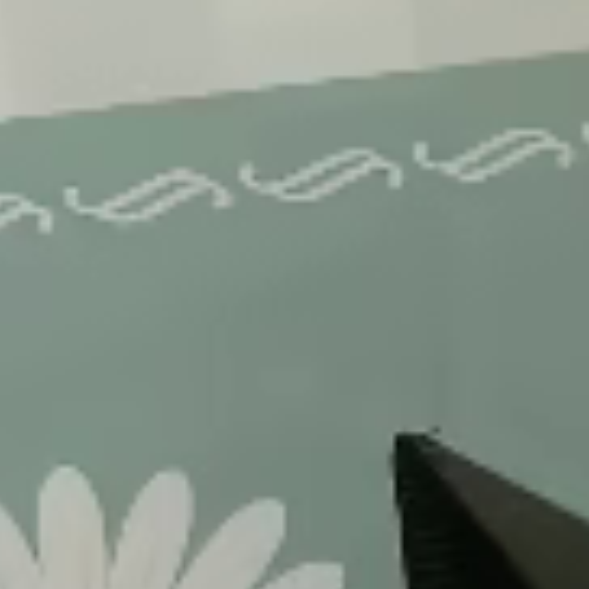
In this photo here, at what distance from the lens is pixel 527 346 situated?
1.110 ft

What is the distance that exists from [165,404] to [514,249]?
0.262ft

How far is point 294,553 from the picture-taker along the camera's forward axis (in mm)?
337

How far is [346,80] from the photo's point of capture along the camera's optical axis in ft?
1.036

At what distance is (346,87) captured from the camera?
31.6cm

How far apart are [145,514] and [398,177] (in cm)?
8.8

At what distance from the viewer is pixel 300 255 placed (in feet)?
1.056

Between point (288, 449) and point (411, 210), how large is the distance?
0.056 metres

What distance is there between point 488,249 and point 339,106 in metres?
0.045

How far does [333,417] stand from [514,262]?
0.050 meters

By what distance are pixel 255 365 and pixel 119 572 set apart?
5.3cm

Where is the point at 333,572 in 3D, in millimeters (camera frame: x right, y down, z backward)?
(8, 60, -340)

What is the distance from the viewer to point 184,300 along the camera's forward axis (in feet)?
1.045

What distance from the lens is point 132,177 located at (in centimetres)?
31.0

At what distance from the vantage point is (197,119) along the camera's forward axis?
0.310m

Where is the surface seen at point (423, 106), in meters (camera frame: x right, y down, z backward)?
(0.026, -0.038, -0.321)

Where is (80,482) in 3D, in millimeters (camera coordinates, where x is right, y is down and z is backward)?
(-44, 39, -322)

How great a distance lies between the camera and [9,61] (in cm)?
29.9
